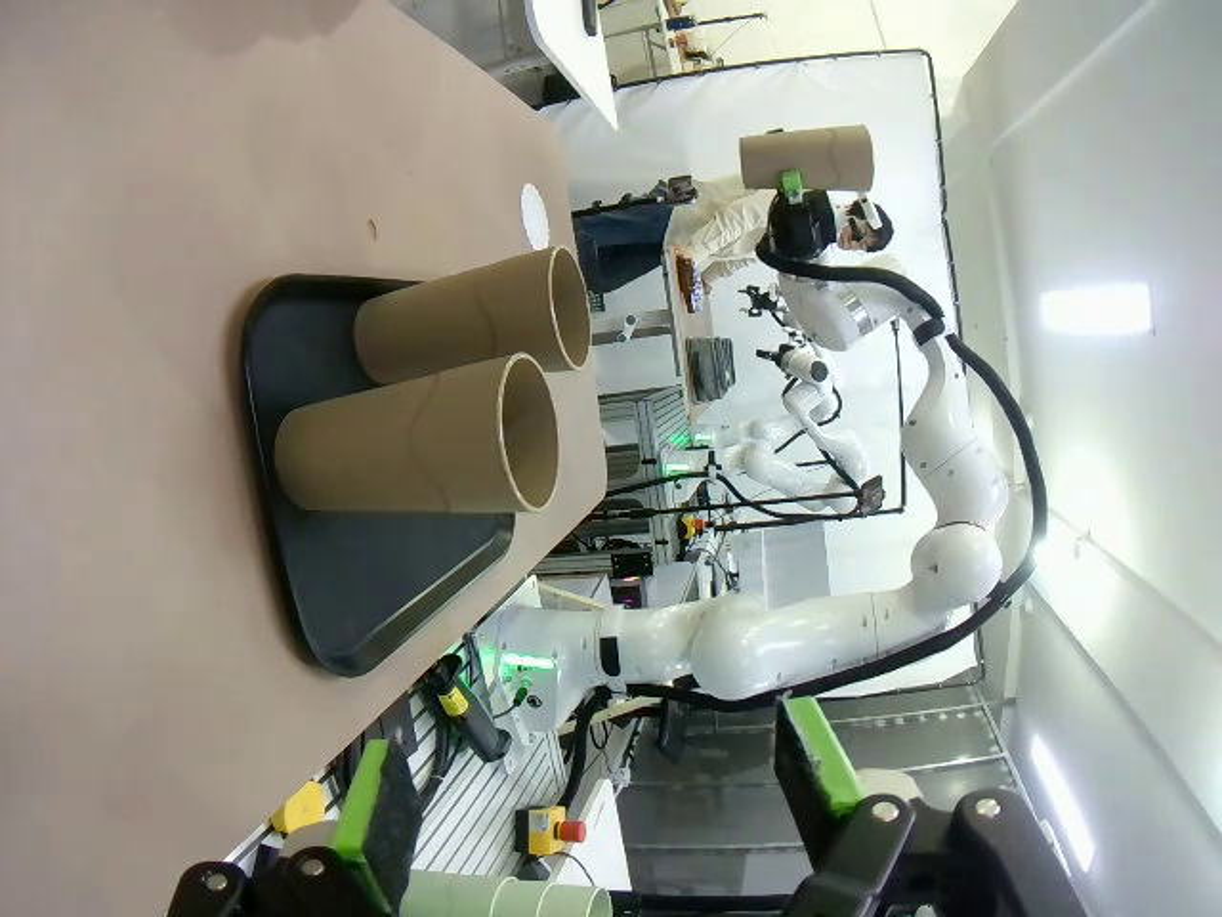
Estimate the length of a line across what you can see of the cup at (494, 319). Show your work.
Actual size: about 17.0 cm
Opposite edges: (355, 342), (586, 304)
Apparent size = sqrt((586 - 355)^2 + (342 - 304)^2) = 234 px
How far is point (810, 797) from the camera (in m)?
0.103
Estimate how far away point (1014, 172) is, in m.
3.054
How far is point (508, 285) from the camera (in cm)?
42.7
